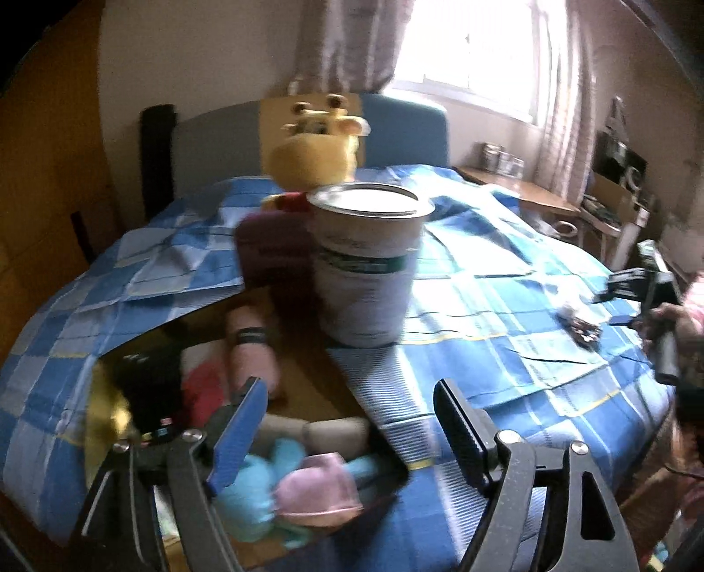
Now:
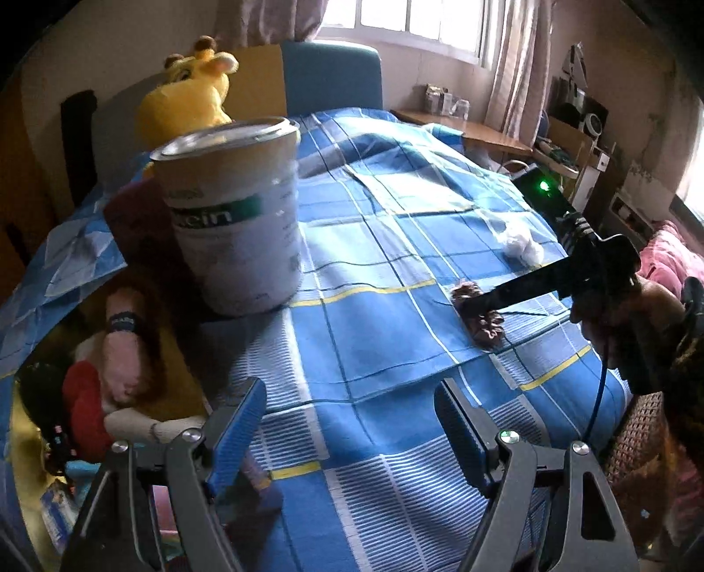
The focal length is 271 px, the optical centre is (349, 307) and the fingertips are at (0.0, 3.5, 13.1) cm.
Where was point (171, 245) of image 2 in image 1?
[297, 277]
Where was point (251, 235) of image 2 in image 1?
[392, 284]
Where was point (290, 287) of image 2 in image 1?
[399, 329]
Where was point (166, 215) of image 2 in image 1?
[301, 251]
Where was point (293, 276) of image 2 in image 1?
[402, 320]
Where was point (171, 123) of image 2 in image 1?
[316, 172]
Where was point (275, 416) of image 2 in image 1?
[398, 424]
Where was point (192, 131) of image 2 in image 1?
[333, 183]
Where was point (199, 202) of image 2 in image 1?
[361, 252]
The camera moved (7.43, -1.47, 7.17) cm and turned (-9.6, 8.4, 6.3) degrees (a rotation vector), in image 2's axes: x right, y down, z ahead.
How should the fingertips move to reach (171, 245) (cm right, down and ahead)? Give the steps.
Same point in image 1: (297, 277)
Lens distortion: too large to triangulate
Depth ~ 24.5 cm
Right of the camera ~ -19.5 cm
Down from the camera ~ -6.7 cm
From the fingertips = (right, down, depth) - fingertips = (-19.5, -6.7, 24.5) - (0.0, 3.5, 13.1) = (-19.5, -10.2, 11.4) cm
Is that point where the fingertips would close? no
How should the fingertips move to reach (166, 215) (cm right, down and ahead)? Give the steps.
Same point in image 1: (301, 251)
Lens distortion: too large to triangulate
Depth ~ 22.3 cm
Right of the camera ~ -19.2 cm
Down from the camera ~ -9.5 cm
From the fingertips = (right, down, depth) - fingertips = (-19.2, -9.5, 22.3) - (0.0, 3.5, 13.1) = (-19.2, -13.0, 9.2) cm
Is that point where the fingertips would close? no
